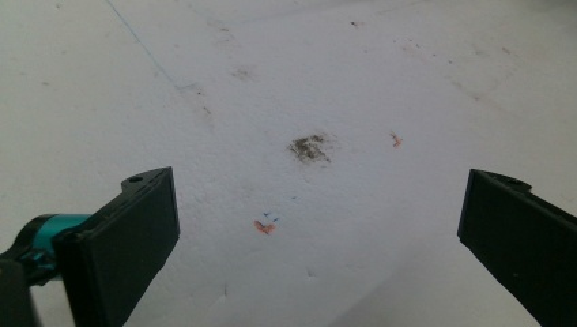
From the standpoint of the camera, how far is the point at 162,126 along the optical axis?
0.522 ft

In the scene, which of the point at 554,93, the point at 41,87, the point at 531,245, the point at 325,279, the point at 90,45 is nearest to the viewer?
the point at 531,245

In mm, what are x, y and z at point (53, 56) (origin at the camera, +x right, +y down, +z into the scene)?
(-144, -66, 181)

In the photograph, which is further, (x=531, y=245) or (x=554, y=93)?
(x=554, y=93)

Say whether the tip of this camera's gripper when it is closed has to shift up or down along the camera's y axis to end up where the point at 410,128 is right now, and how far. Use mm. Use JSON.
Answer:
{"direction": "up", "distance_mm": 28}

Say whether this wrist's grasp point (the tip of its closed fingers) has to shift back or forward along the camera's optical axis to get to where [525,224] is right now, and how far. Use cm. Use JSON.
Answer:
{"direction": "back", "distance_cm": 4.1}

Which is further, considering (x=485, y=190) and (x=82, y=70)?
(x=82, y=70)

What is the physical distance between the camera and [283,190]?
145mm

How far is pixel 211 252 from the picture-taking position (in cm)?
12.2

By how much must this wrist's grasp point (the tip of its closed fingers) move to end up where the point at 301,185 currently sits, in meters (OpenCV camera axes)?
(-0.004, 0.005, 0.036)

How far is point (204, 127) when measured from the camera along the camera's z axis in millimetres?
163

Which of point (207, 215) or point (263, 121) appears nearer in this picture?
point (207, 215)

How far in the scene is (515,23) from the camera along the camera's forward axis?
0.32m

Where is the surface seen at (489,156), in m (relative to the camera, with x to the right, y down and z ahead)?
(0.127, -0.004, 0.184)

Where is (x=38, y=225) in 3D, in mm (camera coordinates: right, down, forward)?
(-59, 15, 69)

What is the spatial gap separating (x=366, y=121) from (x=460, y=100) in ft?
0.28

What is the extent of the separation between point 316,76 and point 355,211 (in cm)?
10.5

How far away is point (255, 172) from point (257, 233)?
0.108 ft

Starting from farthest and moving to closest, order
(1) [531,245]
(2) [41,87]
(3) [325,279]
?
(2) [41,87], (3) [325,279], (1) [531,245]

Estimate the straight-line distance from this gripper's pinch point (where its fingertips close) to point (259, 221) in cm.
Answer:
3.7

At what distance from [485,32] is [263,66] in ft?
0.81

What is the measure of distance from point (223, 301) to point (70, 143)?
10.9 cm

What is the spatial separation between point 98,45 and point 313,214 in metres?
0.18

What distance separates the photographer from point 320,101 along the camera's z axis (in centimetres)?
19.0

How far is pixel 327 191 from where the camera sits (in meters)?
0.15

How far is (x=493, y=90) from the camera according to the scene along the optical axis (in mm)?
230

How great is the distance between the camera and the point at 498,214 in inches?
3.16
